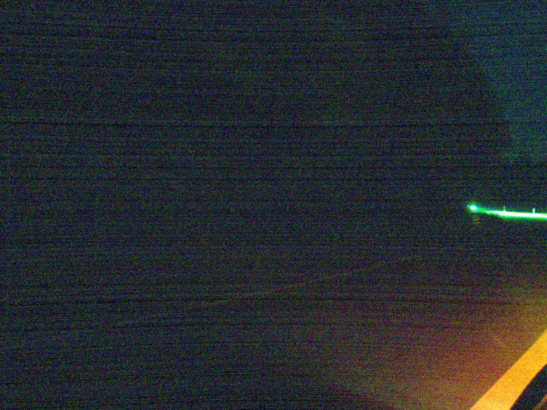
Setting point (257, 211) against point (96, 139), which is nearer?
point (96, 139)

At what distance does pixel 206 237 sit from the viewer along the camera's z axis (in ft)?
30.2

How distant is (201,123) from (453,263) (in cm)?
755

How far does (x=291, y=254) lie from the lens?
902 cm

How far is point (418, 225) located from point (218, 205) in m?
10.3

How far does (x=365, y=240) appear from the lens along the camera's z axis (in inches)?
402

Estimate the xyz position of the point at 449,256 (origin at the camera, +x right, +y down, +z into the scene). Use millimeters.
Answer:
(5172, 1443, 9882)

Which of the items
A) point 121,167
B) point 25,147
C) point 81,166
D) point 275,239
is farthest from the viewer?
point 275,239

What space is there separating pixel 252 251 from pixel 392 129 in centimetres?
1165

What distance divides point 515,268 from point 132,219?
29.8 ft

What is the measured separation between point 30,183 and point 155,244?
277 cm

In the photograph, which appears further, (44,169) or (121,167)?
(121,167)

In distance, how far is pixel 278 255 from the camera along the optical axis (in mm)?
8949

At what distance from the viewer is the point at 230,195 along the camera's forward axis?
10726 mm

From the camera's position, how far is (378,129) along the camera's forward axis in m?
12.2

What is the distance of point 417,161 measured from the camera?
684 inches

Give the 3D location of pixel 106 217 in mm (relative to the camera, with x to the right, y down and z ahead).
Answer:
(-4009, 296, 8225)

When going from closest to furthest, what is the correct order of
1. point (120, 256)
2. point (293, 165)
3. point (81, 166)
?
point (120, 256) < point (81, 166) < point (293, 165)

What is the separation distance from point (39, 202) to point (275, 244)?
18.9 ft

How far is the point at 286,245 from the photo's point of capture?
32.6 feet

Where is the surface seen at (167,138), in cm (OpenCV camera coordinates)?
(-321, -195, 1030)

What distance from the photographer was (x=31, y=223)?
7989mm
